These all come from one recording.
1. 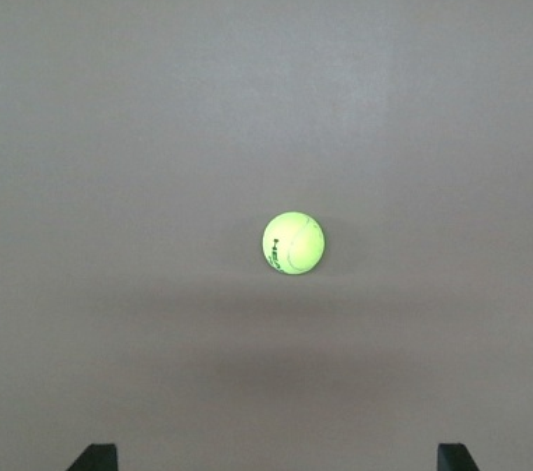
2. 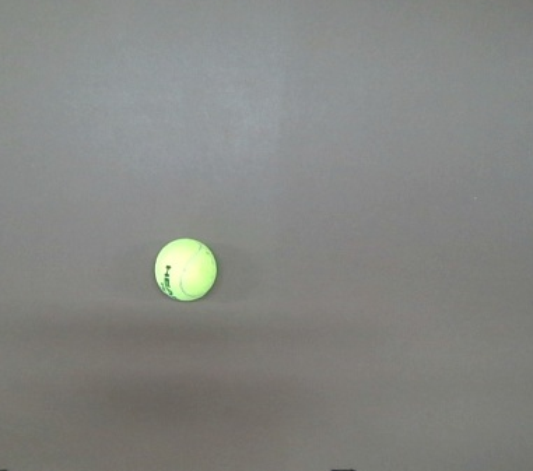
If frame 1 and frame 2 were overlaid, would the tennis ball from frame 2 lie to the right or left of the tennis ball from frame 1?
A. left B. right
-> A
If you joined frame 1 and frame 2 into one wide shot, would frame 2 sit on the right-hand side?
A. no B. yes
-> B
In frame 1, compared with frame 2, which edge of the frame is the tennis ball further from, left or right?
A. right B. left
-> B
